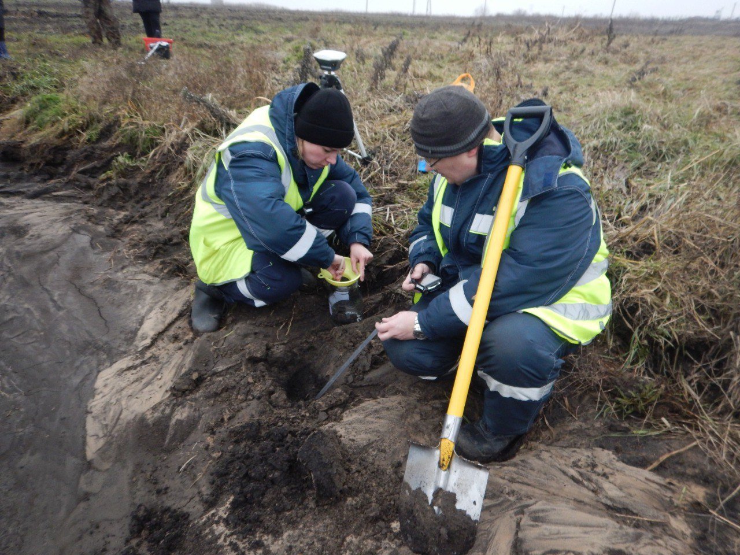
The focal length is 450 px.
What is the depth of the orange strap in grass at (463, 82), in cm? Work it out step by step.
Endpoints: (453, 81), (474, 90)
True size ≈ 12.4 cm
Size in pixels = √((474 - 453)² + (90 - 81)²) = 23 px
Distance from the camera = focal length × true size / size in pixels = 450 × 12.4 / 23 = 242.6 cm
